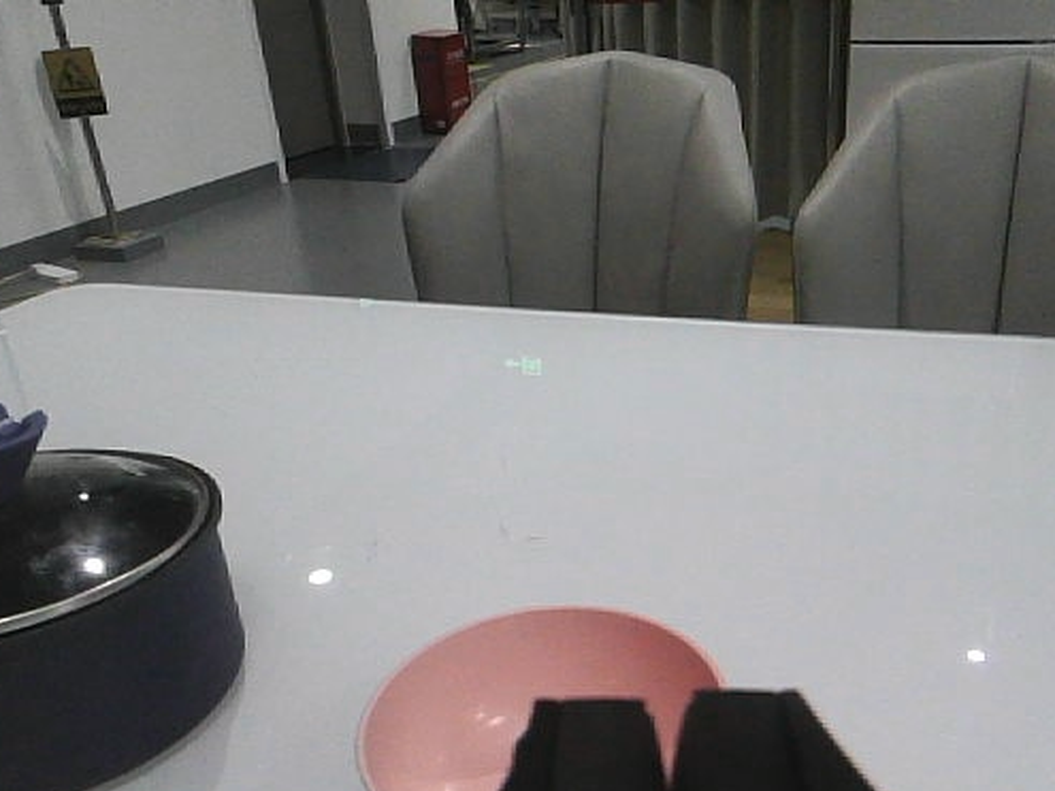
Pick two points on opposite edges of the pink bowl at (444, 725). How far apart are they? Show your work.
Real span: about 13.0 cm
Edges: (370, 788), (688, 639)
Span in pixels = sqrt((688 - 370)^2 + (788 - 639)^2) = 351 px
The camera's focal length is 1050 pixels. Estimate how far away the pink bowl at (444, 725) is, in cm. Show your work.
Depth = focal length * real span / span in pixels = 1050 * 13.0 / 351 = 38.9 cm
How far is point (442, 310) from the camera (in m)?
0.996
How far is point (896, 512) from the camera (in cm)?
62.4
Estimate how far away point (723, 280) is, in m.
1.296
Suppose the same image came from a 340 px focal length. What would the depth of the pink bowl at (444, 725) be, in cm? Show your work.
Depth = focal length * real span / span in pixels = 340 * 13.0 / 351 = 12.6 cm
